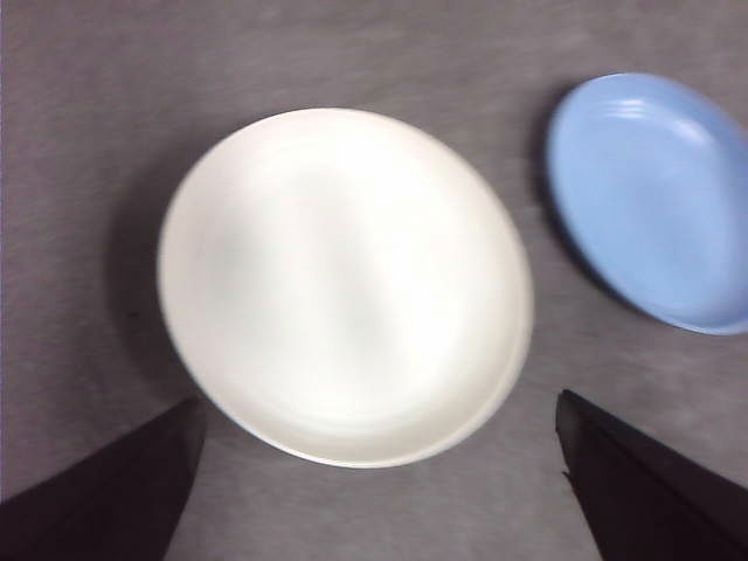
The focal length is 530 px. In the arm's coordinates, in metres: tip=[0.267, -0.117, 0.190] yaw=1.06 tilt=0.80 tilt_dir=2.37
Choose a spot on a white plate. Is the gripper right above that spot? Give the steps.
White plate: at (345, 286)
Where the gripper would land: (306, 461)
Error right in the picture ≈ 0.019 m
Error up in the picture ≈ 0.099 m
Picture right, in the arm's axes = (cos(yaw), sin(yaw)) = (cos(1.06), sin(1.06)) = (0.489, 0.872)
Picture up, in the arm's axes = (-sin(yaw), cos(yaw)) = (-0.872, 0.489)
Move = error right × picture right + error up × picture up = 0.019 × (0.489, 0.872) + 0.099 × (-0.872, 0.489) = (-0.077, 0.065) m
New position = tip + move = (0.267, -0.117) + (-0.077, 0.065) = (0.190, -0.052) m
Length of the move = √((-0.077)² + 0.065²) = 0.101 m
Lined up (within 0.02 m)? 0.101 ≥ 0.02, so no
